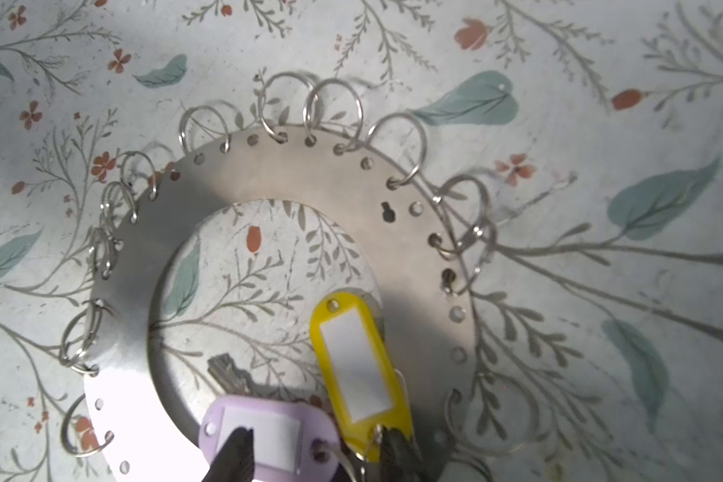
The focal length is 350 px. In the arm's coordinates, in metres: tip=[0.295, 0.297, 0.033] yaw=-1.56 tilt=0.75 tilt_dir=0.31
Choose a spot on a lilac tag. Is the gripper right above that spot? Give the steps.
Lilac tag: pixel (284, 448)
Going straight down, the gripper lands at: (326, 432)
Offset right in the image ≈ -0.012 m
Offset up in the image ≈ -0.004 m
Image right, in the arm's axes = (cos(yaw), sin(yaw)) = (cos(-1.56), sin(-1.56)) = (0.011, -1.000)
Image up, in the arm's axes = (-sin(yaw), cos(yaw)) = (1.000, 0.011)
Move = offset right * image right + offset up * image up = -0.012 * (0.011, -1.000) + (-0.004) * (1.000, 0.011) = (-0.004, 0.012) m
Goal = tip + move = (0.295, 0.297) + (-0.004, 0.012) = (0.291, 0.309) m
Distance to move = sqrt((-0.004)^2 + 0.012^2) = 0.013 m
Lined up (within 0.02 m)? 0.013 < 0.02, so yes
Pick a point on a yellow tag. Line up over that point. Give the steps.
Yellow tag: pixel (355, 365)
Going straight down, the gripper lands at: (326, 432)
Offset right in the image ≈ 0.010 m
Offset up in the image ≈ 0.019 m
Image right, in the arm's axes = (cos(yaw), sin(yaw)) = (cos(-1.56), sin(-1.56)) = (0.011, -1.000)
Image up, in the arm's axes = (-sin(yaw), cos(yaw)) = (1.000, 0.011)
Move = offset right * image right + offset up * image up = 0.010 * (0.011, -1.000) + 0.019 * (1.000, 0.011) = (0.019, -0.010) m
Goal = tip + move = (0.295, 0.297) + (0.019, -0.010) = (0.314, 0.287) m
Distance to move = sqrt(0.019^2 + (-0.010)^2) = 0.021 m
Lined up to begin with (within 0.02 m)? 0.021 >= 0.02, so no
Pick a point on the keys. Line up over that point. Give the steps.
Keys: pixel (227, 371)
Going straight down, the gripper lands at: (326, 432)
Offset right in the image ≈ -0.037 m
Offset up in the image ≈ 0.016 m
Image right, in the arm's axes = (cos(yaw), sin(yaw)) = (cos(-1.56), sin(-1.56)) = (0.011, -1.000)
Image up, in the arm's axes = (-sin(yaw), cos(yaw)) = (1.000, 0.011)
Move = offset right * image right + offset up * image up = -0.037 * (0.011, -1.000) + 0.016 * (1.000, 0.011) = (0.016, 0.037) m
Goal = tip + move = (0.295, 0.297) + (0.016, 0.037) = (0.311, 0.334) m
Distance to move = sqrt(0.016^2 + 0.037^2) = 0.040 m
Lined up to begin with (within 0.02 m)? 0.040 >= 0.02, so no
